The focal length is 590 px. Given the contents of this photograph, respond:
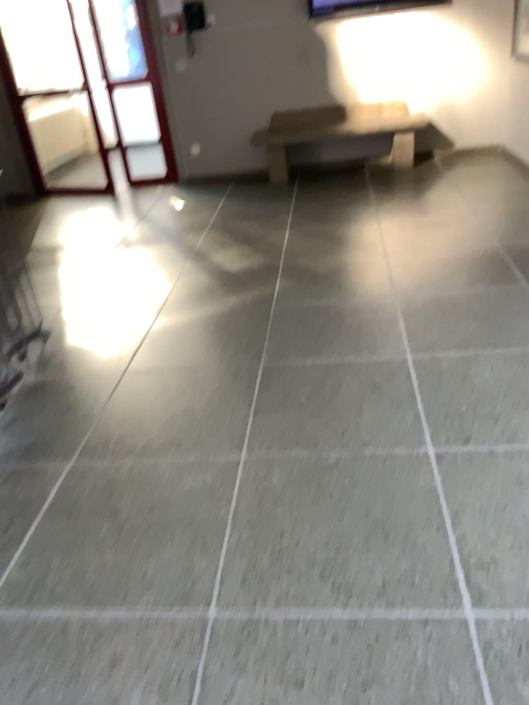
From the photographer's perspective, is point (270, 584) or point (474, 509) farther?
point (474, 509)

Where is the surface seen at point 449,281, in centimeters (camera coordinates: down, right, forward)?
(-41, 107, 341)

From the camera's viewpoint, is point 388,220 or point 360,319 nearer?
point 360,319

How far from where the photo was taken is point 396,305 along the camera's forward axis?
10.5ft

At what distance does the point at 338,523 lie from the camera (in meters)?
1.88

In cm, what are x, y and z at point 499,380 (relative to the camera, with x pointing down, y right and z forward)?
(12, 98, 247)

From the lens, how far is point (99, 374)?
116 inches

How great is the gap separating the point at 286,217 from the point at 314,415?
2.91 metres

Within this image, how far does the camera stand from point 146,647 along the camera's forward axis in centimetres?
157

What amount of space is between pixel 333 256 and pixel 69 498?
2.51 meters

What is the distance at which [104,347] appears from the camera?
3.19m

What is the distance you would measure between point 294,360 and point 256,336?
0.36 metres

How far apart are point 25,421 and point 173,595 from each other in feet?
4.22

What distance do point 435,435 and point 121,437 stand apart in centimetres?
126

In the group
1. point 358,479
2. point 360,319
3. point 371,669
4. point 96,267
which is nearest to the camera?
point 371,669

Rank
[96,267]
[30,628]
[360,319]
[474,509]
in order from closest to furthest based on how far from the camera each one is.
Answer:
1. [30,628]
2. [474,509]
3. [360,319]
4. [96,267]

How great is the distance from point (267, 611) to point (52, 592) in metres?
0.67

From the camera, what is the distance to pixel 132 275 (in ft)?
13.6

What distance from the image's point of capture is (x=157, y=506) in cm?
205

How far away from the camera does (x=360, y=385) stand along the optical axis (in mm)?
2562

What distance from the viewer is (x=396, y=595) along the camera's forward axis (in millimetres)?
1617

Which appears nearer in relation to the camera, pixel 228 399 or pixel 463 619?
pixel 463 619

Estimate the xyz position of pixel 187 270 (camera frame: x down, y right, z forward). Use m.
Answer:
(-0.57, -0.55, 4.12)
